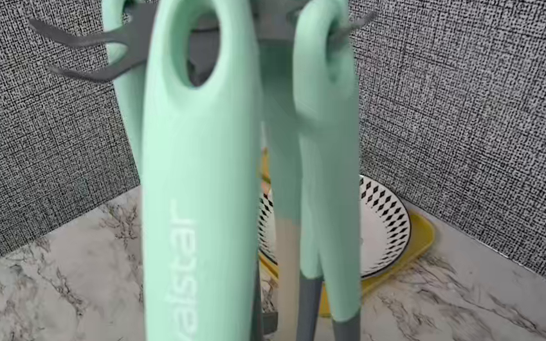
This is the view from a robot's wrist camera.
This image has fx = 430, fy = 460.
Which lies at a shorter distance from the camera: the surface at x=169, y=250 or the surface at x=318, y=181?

Of the surface at x=318, y=181 and the surface at x=169, y=250, the one nearer the lens is the surface at x=169, y=250.

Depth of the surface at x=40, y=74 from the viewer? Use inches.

Seen from the camera, the surface at x=40, y=74 lies at a depth of 24.3 in.

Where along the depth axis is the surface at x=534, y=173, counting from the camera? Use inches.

The surface at x=534, y=173 is at a depth of 22.6 in.

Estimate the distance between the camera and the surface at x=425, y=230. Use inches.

The distance between the lens and the surface at x=425, y=230 is 24.8 in.

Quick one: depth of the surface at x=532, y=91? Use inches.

The distance between the lens and the surface at x=532, y=91 is 21.6 in.

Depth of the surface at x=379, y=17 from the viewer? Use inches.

The estimated depth of the surface at x=379, y=17 from the camera is 25.9 in.

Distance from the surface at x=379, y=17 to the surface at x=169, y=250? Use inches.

The distance from the surface at x=169, y=250 to the surface at x=379, y=17 is 25.5 in.

